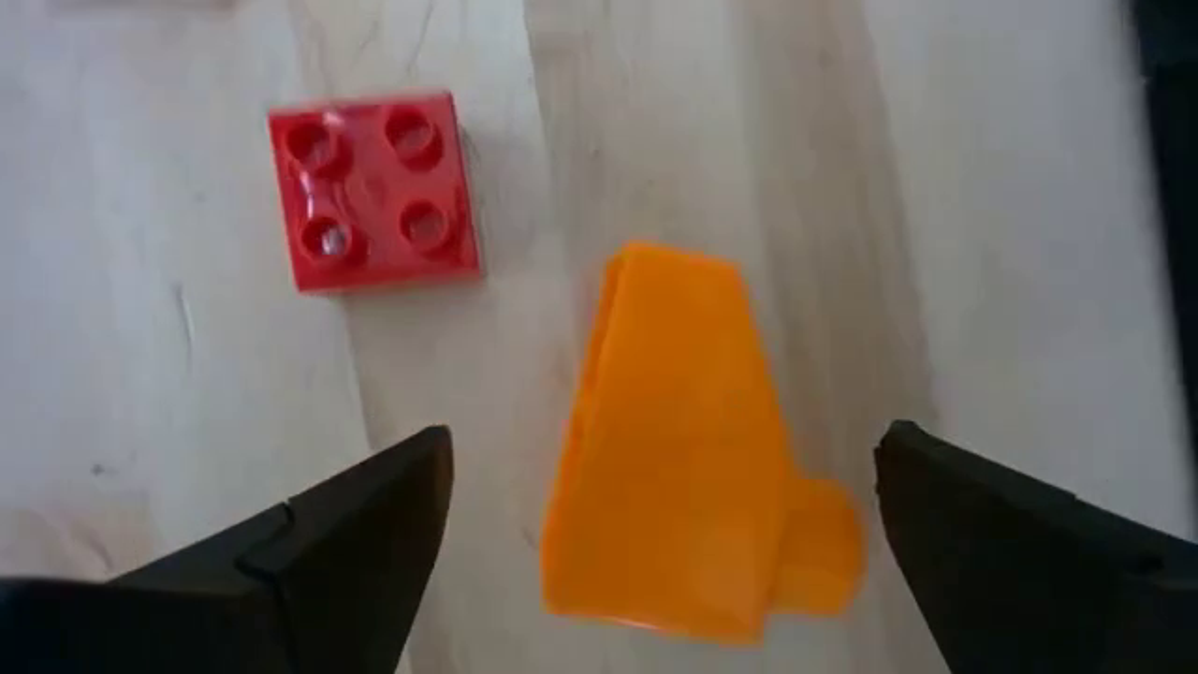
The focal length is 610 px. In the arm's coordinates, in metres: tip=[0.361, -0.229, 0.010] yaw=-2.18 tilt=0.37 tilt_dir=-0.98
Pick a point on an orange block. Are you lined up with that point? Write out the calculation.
Orange block: at (684, 450)
Going straight down, the gripper lands at: (660, 448)
Error right in the picture ≈ 0.001 m
Error up in the picture ≈ 0.002 m
Picture right, in the arm's axes = (cos(yaw), sin(yaw)) = (cos(-2.18), sin(-2.18)) = (-0.572, -0.820)
Picture up, in the arm's axes = (-sin(yaw), cos(yaw)) = (0.820, -0.572)
Move = error right × picture right + error up × picture up = 0.001 × (-0.572, -0.820) + 0.002 × (0.820, -0.572) = (0.001, -0.002) m
Goal = tip + move = (0.361, -0.229) + (0.001, -0.002) = (0.362, -0.231) m
Length of the move = √(0.001² + (-0.002)²) = 0.002 m
Lined up (within 0.02 m)? 0.002 < 0.02, so yes
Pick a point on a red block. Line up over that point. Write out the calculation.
Red block: at (375, 193)
Going straight down, the gripper lands at: (660, 448)
Error right in the picture ≈ -0.049 m
Error up in the picture ≈ 0.045 m
Picture right, in the arm's axes = (cos(yaw), sin(yaw)) = (cos(-2.18), sin(-2.18)) = (-0.572, -0.820)
Picture up, in the arm's axes = (-sin(yaw), cos(yaw)) = (0.820, -0.572)
Move = error right × picture right + error up × picture up = -0.049 × (-0.572, -0.820) + 0.045 × (0.820, -0.572) = (0.065, 0.014) m
Goal = tip + move = (0.361, -0.229) + (0.065, 0.014) = (0.426, -0.215) m
Length of the move = √(0.065² + 0.014²) = 0.066 m
Lined up before moving (within 0.02 m)? 0.066 ≥ 0.02, so no
